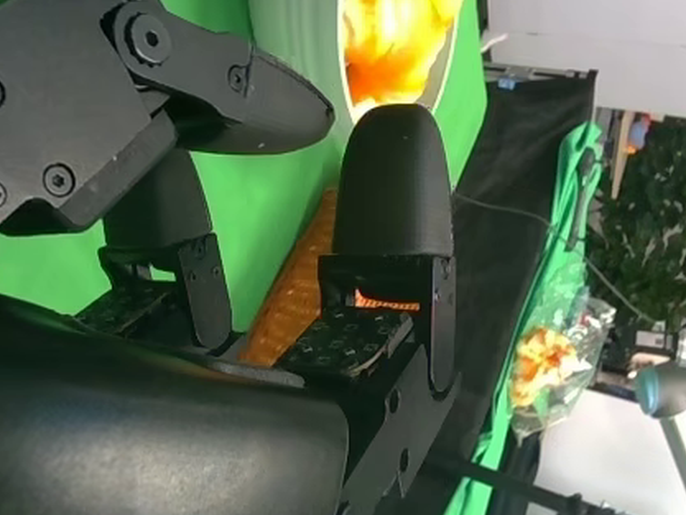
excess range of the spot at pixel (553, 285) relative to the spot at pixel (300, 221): 59.8 centimetres
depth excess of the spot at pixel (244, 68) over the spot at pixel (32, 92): 4.9 centimetres
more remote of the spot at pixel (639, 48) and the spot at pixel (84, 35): The spot at pixel (639, 48)
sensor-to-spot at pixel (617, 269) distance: 378.1 centimetres
